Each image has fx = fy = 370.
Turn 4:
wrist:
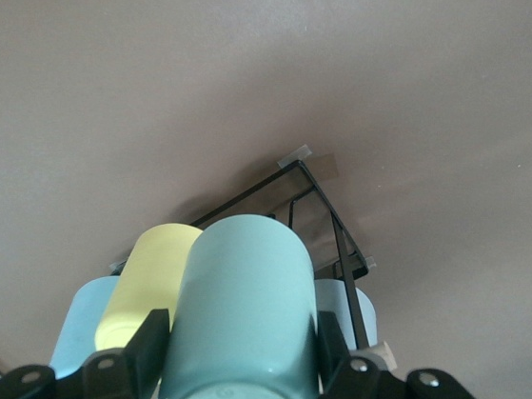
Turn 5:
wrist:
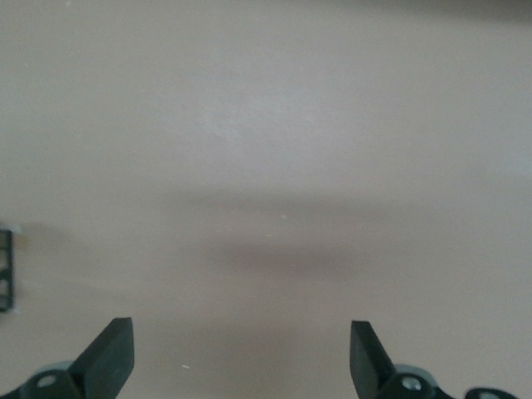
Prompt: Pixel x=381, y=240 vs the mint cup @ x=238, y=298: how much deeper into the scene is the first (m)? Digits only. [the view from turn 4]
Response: 0.208

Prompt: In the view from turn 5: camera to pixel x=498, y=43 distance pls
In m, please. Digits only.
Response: 0.541

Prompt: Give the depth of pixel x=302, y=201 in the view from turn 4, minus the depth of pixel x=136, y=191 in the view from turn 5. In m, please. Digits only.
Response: -0.233

